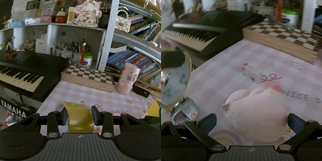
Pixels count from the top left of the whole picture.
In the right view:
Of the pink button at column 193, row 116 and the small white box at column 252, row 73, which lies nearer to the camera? pink button
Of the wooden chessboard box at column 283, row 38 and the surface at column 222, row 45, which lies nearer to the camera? wooden chessboard box at column 283, row 38
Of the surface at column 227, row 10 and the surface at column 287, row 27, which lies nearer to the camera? surface at column 287, row 27
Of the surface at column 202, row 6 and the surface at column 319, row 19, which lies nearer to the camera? surface at column 319, row 19
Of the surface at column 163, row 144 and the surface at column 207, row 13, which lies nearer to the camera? surface at column 163, row 144
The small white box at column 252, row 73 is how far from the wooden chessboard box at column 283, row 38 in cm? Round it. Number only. 18
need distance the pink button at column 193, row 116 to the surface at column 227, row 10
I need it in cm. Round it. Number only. 77
